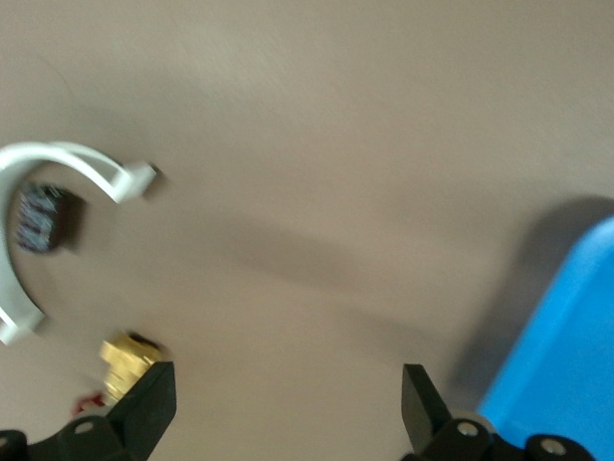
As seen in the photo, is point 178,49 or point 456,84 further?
point 178,49

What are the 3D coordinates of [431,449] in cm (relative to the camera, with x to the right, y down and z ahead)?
(3.0, 5.3, 9.1)

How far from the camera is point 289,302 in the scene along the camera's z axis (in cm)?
27.4

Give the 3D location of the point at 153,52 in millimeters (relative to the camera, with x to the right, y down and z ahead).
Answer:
(-101, -117, 255)

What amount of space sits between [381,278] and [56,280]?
26.4 centimetres

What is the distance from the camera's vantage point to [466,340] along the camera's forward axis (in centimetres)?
25.1

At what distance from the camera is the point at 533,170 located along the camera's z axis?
22.0 centimetres

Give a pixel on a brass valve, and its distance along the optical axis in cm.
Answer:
(128,358), 28.9 cm

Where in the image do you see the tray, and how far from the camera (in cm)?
(577, 364), 23.5 cm

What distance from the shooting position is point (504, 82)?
0.701 feet

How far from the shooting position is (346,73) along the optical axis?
0.232 m

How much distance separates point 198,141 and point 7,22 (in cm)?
16.1

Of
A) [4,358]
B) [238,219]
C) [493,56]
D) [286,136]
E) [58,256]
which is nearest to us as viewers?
[493,56]

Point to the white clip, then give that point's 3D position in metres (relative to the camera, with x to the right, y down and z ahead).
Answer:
(29,156), at (-0.199, -0.053, 0.277)

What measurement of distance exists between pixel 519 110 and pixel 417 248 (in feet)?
0.322

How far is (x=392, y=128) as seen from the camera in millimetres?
232

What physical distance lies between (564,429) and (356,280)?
0.167 metres

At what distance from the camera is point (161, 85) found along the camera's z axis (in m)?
0.259

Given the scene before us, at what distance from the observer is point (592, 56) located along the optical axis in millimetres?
202

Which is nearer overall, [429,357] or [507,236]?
[507,236]
